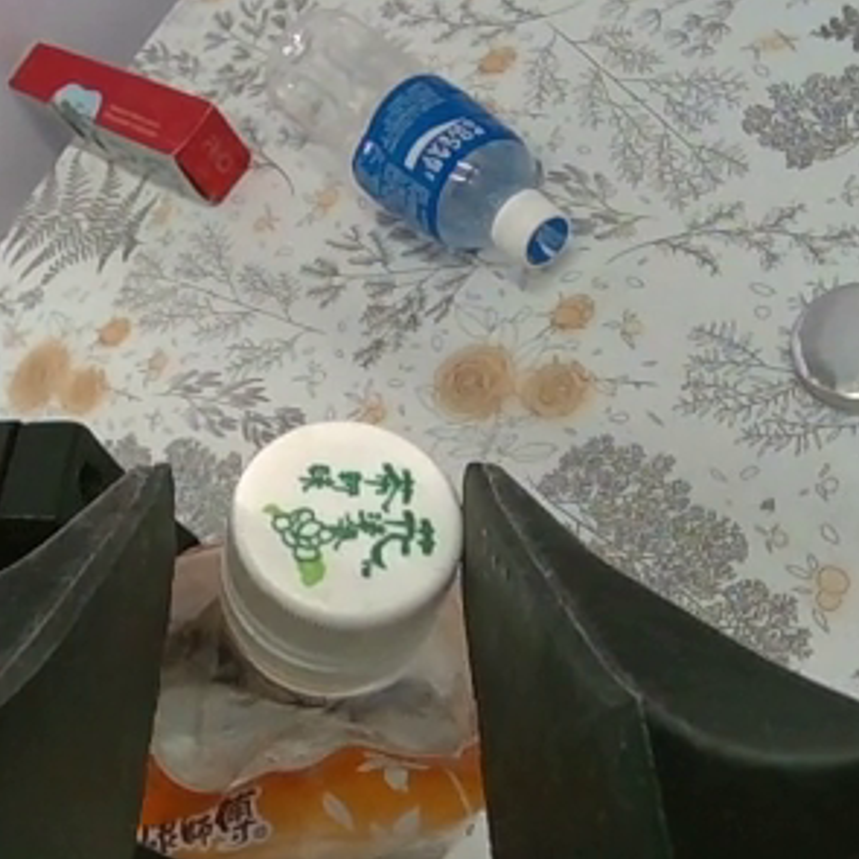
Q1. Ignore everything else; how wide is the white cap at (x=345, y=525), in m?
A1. about 0.027 metres

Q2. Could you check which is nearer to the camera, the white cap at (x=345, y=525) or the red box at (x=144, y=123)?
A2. the white cap

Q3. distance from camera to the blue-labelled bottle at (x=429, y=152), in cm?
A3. about 53.2 centimetres

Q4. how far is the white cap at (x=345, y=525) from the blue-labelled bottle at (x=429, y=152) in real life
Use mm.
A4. about 409 millimetres

